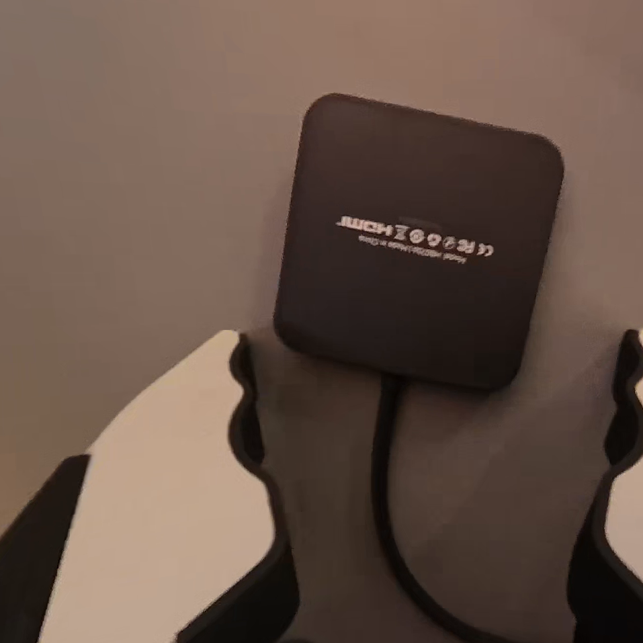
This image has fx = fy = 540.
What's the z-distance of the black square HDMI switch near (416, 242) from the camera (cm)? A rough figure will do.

Roughly 13 centimeters.

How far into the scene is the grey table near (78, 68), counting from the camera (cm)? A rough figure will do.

Close to 16 centimeters.

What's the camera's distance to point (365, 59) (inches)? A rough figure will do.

Estimated at 5 inches.

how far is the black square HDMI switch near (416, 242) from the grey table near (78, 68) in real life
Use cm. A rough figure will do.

About 10 centimeters, straight-line.

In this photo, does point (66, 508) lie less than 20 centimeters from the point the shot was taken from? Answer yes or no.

yes

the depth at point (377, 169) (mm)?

I'd say 126 millimeters.

